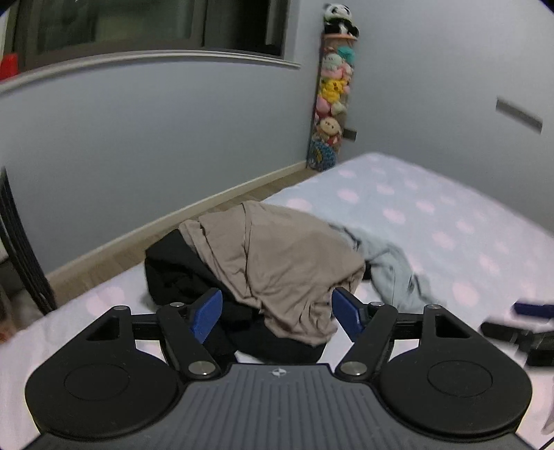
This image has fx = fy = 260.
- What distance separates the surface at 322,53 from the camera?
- Approx. 159.9 centimeters.
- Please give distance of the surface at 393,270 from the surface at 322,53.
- Approx. 187.3 centimeters.
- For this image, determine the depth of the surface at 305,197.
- Approx. 66.7 centimeters.
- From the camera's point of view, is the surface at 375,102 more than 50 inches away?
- Yep.
